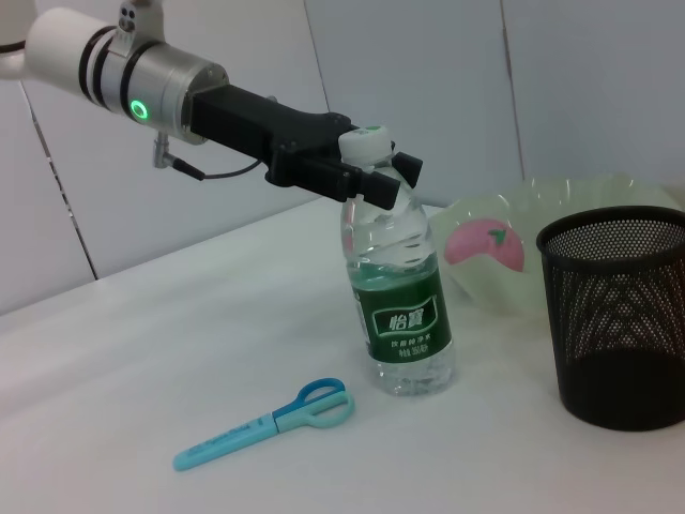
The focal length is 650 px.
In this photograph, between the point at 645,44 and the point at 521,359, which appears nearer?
the point at 521,359

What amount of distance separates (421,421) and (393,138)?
53.3cm

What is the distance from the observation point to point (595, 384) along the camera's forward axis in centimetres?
36.1

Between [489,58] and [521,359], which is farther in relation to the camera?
[489,58]

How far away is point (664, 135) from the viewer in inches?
21.24

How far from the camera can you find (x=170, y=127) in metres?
0.431

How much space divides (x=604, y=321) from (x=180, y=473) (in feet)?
0.902

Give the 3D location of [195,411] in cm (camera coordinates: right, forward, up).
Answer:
(-11.6, 49.0, -11.5)

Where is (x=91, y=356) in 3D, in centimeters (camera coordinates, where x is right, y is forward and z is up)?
(-25.1, 63.5, -9.5)

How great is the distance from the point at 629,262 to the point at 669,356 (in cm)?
6.1

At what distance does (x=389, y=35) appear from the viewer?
79.8 cm

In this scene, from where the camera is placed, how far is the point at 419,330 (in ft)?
1.380

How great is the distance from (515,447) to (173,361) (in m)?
0.327

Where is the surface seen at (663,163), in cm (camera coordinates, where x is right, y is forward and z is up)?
(26.3, 55.0, 8.0)

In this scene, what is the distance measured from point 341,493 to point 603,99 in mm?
411

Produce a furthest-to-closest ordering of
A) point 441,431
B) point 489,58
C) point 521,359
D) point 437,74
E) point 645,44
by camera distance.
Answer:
1. point 437,74
2. point 489,58
3. point 645,44
4. point 521,359
5. point 441,431

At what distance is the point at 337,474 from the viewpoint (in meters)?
0.382

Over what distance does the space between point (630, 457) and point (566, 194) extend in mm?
333

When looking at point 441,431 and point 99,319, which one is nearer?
point 441,431

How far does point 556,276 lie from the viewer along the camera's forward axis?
35.3 centimetres

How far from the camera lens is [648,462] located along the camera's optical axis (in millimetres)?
337

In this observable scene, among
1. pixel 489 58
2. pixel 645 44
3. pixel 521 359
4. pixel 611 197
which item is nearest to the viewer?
pixel 521 359

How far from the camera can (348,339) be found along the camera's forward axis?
1.781ft
